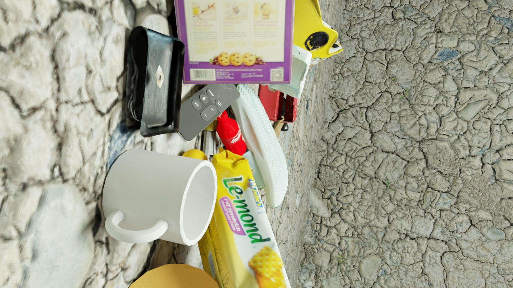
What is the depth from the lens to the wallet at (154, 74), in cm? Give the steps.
Opposite edges: (152, 29), (145, 137)
Real size parallel to the image plane ≈ 12.2 cm
Apparent size = √((152 − 145)² + (137 − 29)²) = 108 px
Focal length ≈ 370 px
Depth = focal length × real size / apparent size = 370 × 12.2 / 108 = 41.8 cm
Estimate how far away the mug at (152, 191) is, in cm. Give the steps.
Opposite edges: (102, 197), (216, 197)
Real size parallel to the image plane ≈ 12.2 cm
Apparent size = 216 − 102 = 114 px
Depth = focal length × real size / apparent size = 370 × 12.2 / 114 = 39.6 cm
